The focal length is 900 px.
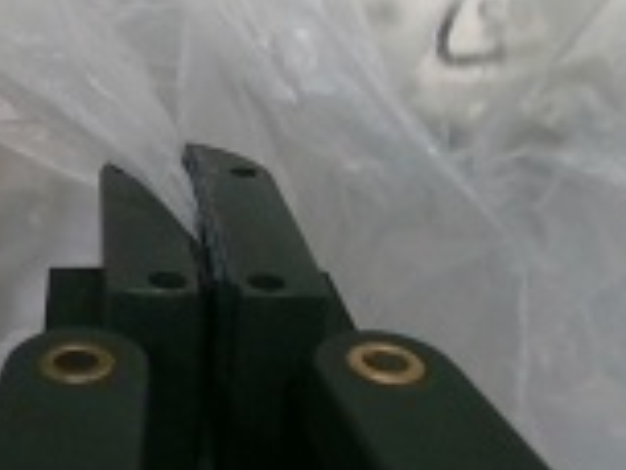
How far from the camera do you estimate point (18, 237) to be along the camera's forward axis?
12.6cm

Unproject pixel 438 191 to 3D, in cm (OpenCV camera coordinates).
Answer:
(1.7, -0.6, 13.3)

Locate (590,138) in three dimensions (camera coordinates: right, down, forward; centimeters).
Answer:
(3.8, -1.4, 13.8)

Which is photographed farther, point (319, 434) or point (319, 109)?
point (319, 109)

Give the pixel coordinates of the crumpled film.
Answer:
(380,6)

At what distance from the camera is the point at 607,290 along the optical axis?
129mm

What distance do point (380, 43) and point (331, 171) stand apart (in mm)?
26

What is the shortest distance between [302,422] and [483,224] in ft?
0.205

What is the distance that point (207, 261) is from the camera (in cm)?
8.9

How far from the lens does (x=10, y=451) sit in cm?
5.8

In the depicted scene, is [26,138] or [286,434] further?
[26,138]

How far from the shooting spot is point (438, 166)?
0.133 meters

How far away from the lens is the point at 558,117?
139 mm

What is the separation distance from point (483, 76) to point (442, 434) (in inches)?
3.43

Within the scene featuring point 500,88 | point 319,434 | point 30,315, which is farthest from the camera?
point 500,88

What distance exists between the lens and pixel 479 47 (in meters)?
0.146

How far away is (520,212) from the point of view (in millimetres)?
133
